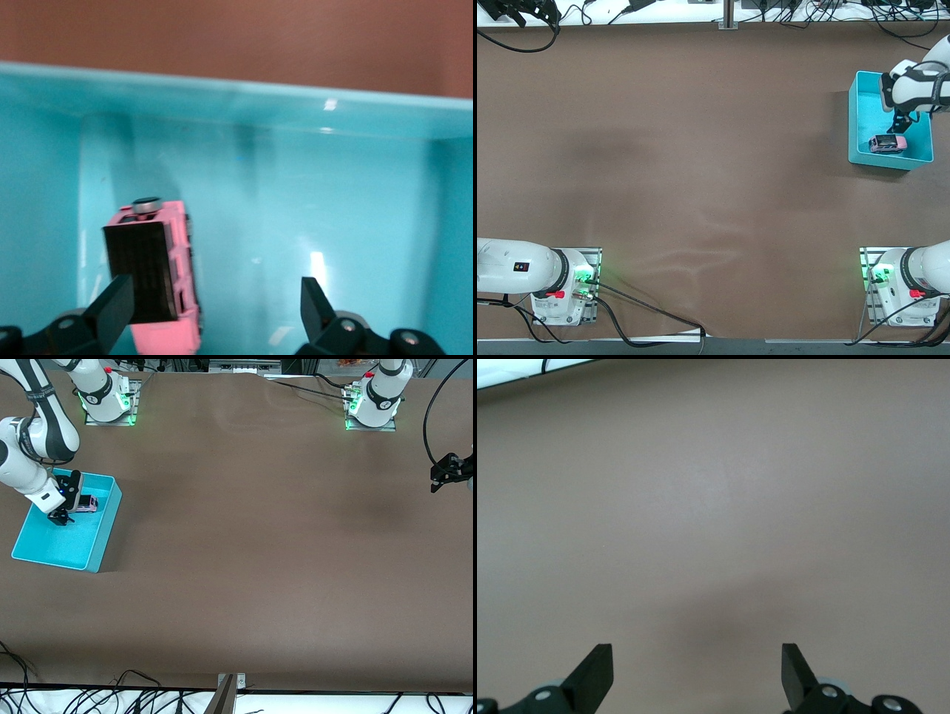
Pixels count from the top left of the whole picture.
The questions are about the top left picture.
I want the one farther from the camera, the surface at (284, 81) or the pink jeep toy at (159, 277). the surface at (284, 81)
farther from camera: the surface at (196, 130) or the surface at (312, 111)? the surface at (196, 130)
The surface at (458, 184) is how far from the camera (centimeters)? 21.3 cm
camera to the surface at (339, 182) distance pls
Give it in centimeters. 22.7 cm
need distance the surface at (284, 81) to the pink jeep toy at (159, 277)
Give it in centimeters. 16.8 cm
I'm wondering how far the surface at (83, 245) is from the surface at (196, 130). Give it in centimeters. 13.4 cm
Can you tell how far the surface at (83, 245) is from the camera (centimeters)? 23.5 cm
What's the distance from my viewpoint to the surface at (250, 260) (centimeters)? 23.5 cm
